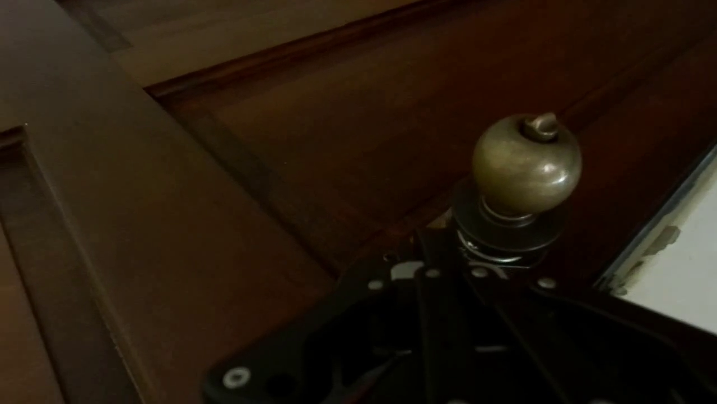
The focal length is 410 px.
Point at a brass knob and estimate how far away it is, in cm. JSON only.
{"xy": [526, 153], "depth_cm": 19.4}
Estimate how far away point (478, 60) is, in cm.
46.5
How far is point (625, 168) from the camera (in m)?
0.315
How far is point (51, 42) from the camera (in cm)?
45.1
